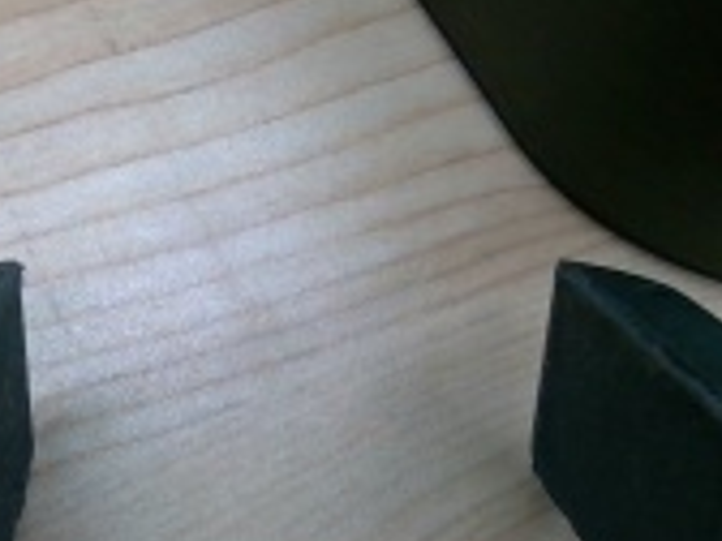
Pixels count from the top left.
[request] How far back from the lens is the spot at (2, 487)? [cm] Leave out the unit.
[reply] 8.2
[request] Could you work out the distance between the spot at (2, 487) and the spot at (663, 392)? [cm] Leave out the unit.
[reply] 5.9
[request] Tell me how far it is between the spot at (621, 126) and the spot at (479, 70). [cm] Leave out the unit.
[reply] 2.6
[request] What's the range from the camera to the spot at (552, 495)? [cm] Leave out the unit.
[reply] 10.5
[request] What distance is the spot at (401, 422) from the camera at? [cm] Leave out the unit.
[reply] 11.1
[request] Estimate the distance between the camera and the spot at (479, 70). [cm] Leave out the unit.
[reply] 13.8
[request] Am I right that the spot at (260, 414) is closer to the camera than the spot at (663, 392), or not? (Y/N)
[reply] N.
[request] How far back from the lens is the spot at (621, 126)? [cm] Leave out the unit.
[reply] 12.0
